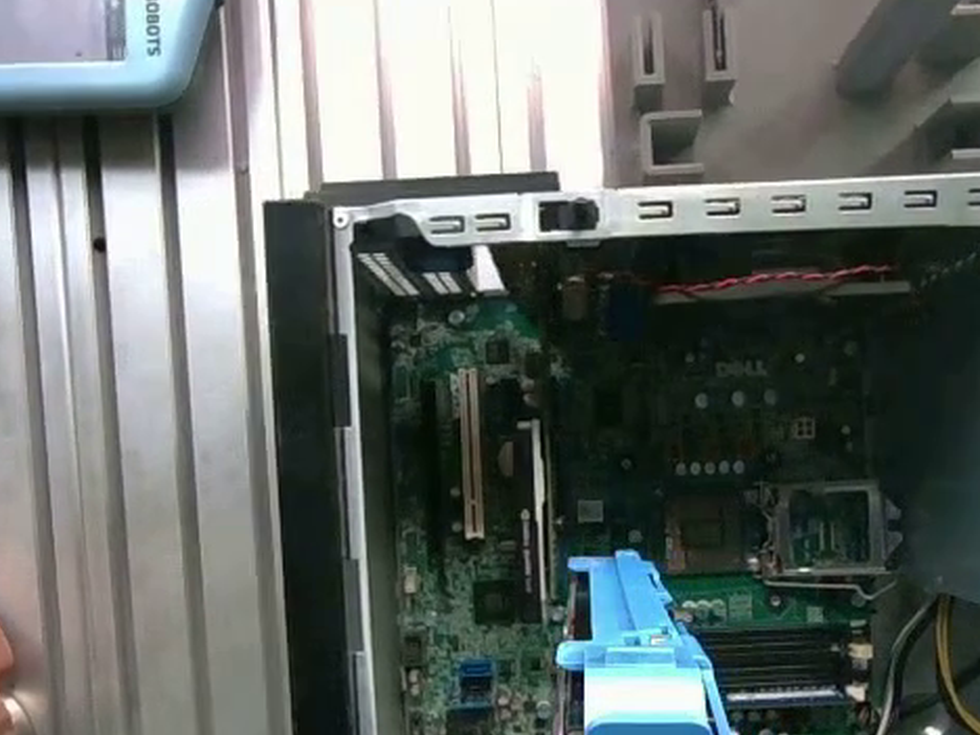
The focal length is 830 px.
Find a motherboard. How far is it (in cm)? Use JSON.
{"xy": [599, 417], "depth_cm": 43.0}
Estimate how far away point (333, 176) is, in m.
0.45
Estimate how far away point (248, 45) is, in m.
0.44
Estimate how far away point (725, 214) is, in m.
0.27
